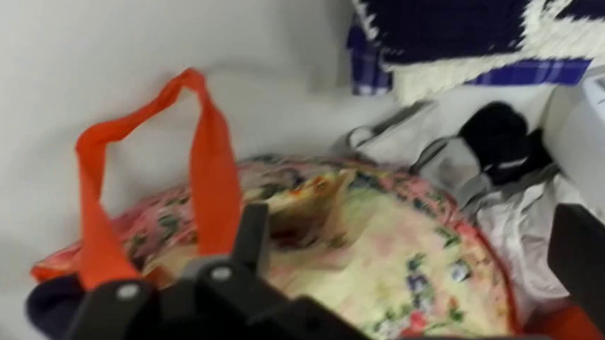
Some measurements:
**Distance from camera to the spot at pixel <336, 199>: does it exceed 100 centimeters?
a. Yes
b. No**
b

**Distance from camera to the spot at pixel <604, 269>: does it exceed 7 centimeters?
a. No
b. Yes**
b

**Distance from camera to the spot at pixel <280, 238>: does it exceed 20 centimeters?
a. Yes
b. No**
a

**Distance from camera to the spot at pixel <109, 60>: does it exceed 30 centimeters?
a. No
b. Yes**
b

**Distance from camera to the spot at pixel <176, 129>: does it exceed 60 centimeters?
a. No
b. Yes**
a

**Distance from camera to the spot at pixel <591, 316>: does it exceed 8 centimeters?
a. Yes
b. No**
a

